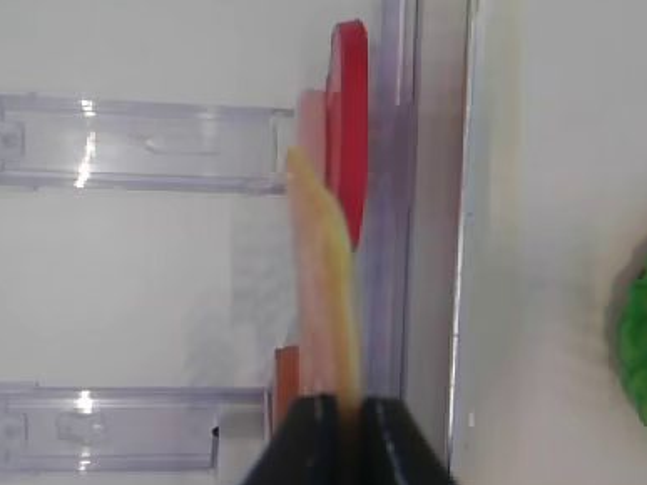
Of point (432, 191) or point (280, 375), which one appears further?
point (432, 191)

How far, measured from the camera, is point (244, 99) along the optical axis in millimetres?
327

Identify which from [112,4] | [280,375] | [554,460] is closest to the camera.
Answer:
[280,375]

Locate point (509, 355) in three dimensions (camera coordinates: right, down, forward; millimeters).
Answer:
(79, 48, 346)

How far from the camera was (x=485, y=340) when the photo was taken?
345 millimetres

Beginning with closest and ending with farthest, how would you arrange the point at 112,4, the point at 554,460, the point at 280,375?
1. the point at 280,375
2. the point at 112,4
3. the point at 554,460

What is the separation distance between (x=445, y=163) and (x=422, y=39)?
0.166 feet

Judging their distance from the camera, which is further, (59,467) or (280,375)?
(59,467)

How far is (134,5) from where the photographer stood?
0.32 metres

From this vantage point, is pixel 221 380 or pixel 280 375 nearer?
pixel 280 375

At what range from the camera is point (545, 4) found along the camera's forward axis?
0.33 meters

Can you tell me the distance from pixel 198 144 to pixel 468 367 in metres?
0.14

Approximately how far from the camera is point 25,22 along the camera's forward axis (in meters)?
0.32

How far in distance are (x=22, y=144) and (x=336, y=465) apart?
0.839 ft

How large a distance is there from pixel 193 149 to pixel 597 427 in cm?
20.8

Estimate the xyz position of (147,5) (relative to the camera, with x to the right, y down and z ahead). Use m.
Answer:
(-0.068, -0.092, 0.322)

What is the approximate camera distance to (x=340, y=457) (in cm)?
10.9

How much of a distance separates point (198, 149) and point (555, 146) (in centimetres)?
14.7

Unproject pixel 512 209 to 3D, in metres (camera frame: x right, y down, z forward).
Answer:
(0.079, -0.014, 0.340)

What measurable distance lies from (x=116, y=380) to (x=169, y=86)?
11.9cm

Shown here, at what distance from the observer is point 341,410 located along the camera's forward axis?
113mm

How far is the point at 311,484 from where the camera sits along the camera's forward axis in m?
0.09

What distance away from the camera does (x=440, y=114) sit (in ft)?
1.09
